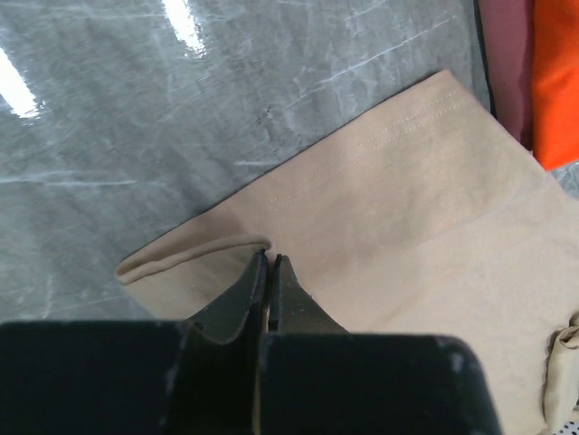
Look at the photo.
Operator: How much extra depth does the spot at (511,262) have over the spot at (90,14), in inches?
Robot: 7.1
Operator: How much extra depth does the spot at (479,253) have over the spot at (294,38), in inches?
Robot: 4.9
Operator: How much extra depth does the spot at (269,133) have over the spot at (183,72), in inches?
Robot: 1.0
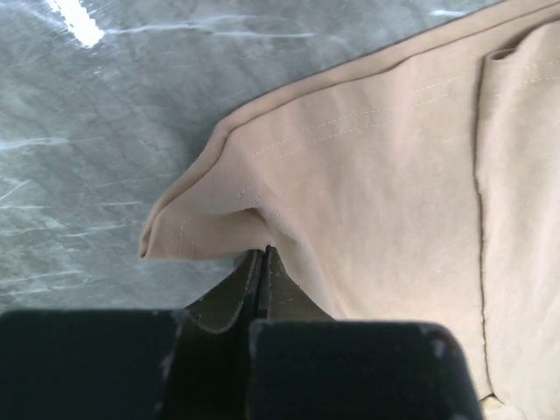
Operator: How much extra depth does the spot at (348,298) have over the spot at (184,28), in inches?
Robot: 4.2
Operator: How much extra depth does the spot at (328,209) have over the spot at (111,157), in inches?
Robot: 1.6
